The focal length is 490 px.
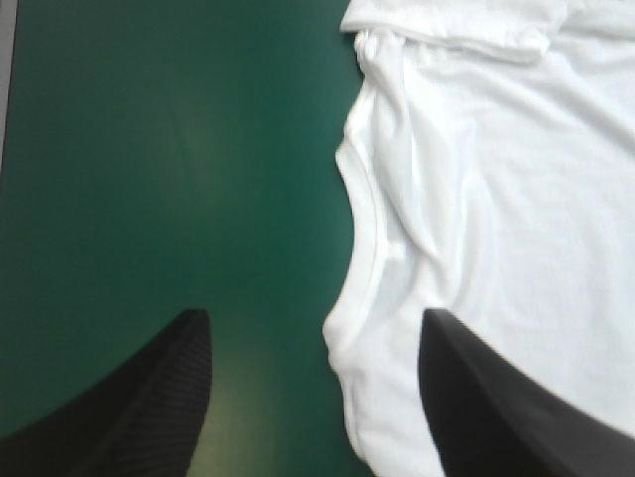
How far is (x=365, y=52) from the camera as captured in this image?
0.43 m

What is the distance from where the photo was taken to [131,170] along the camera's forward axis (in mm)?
450

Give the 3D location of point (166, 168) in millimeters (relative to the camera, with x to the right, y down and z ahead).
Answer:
(-133, -41, 444)

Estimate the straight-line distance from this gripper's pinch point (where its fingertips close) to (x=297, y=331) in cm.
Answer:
26.9

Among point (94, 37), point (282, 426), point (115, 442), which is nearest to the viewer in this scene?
point (115, 442)

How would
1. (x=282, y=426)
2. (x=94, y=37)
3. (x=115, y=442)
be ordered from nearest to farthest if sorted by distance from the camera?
(x=115, y=442)
(x=282, y=426)
(x=94, y=37)

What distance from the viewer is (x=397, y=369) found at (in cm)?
35.9

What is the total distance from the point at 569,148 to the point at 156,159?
13.67 inches

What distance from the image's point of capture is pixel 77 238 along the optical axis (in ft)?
1.44

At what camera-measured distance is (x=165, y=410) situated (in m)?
0.09

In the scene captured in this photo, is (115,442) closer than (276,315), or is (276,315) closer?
(115,442)

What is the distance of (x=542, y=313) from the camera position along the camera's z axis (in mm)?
350

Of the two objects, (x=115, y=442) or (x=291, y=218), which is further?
(x=291, y=218)

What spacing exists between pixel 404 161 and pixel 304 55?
0.472 feet

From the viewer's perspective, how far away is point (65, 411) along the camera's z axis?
0.245 feet

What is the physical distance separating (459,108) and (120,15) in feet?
1.16

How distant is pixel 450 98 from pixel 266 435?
0.30m

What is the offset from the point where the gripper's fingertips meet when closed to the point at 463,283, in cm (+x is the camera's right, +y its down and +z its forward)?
(10.8, 1.9, 23.7)

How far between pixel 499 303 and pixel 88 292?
331 mm

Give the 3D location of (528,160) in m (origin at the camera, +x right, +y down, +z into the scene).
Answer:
(0.168, -0.042, 0.386)

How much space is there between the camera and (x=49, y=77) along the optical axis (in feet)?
1.64

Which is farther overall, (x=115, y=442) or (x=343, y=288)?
(x=343, y=288)

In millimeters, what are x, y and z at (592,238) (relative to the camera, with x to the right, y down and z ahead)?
(203, 17, 360)

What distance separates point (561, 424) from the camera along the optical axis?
7.1 cm

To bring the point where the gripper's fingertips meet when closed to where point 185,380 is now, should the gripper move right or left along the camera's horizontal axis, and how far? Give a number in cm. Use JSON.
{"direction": "left", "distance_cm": 2.7}

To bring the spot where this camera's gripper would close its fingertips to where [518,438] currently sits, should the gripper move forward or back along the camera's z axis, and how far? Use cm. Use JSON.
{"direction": "back", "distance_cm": 5.3}

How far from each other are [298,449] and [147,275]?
0.607 ft
